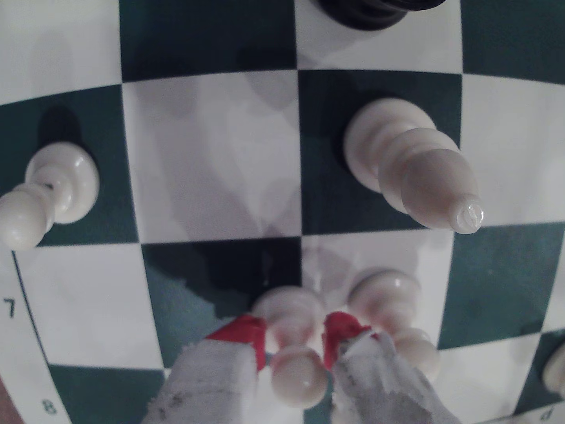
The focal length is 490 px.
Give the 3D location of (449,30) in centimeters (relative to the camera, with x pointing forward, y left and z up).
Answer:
(9.5, -3.7, 4.1)

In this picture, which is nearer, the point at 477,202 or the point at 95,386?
the point at 477,202

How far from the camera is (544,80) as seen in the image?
10.0 centimetres

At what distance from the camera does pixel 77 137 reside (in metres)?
0.099

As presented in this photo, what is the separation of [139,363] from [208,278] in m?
0.035

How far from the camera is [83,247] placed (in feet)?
0.358

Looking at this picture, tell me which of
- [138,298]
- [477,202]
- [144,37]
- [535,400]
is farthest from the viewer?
[535,400]

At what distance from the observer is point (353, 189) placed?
10.8 centimetres

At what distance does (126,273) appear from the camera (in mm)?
112

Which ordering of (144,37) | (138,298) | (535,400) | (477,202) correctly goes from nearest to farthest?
(477,202) < (144,37) < (138,298) < (535,400)

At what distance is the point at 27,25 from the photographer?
0.290ft

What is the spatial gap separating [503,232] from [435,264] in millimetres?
21

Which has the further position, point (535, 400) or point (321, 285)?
point (535, 400)

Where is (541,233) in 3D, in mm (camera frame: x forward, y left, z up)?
(115, -71, -5)

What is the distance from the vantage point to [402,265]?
0.116 m

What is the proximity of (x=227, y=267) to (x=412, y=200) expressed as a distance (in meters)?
0.054

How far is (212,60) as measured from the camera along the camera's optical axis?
9.6 cm

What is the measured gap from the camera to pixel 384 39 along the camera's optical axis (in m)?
0.096

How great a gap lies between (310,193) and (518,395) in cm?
10.5

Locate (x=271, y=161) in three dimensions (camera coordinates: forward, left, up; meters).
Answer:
(0.105, 0.002, 0.011)

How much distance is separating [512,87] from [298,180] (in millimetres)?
57

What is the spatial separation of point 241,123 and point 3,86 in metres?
0.059

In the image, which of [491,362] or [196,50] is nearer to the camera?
[196,50]
